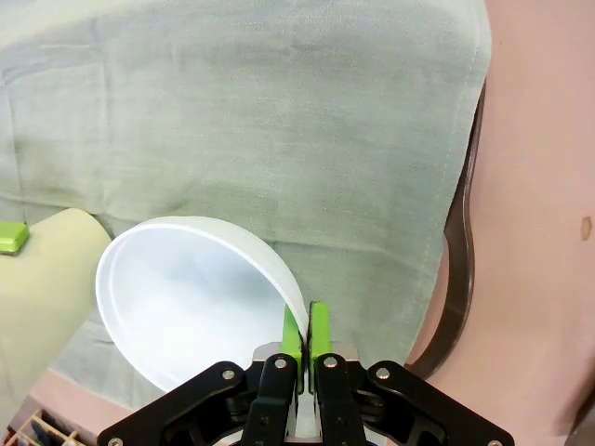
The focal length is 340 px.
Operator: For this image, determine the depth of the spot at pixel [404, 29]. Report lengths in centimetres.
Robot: 12.3 centimetres.
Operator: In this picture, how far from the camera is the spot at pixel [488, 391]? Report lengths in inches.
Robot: 8.0 inches.
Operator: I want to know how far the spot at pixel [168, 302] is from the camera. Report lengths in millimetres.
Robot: 168 millimetres.
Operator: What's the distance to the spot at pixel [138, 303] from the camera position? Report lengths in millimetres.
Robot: 162 millimetres.
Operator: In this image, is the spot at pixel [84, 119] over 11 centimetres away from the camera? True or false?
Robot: True.
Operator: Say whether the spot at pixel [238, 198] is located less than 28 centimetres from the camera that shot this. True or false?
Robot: True.
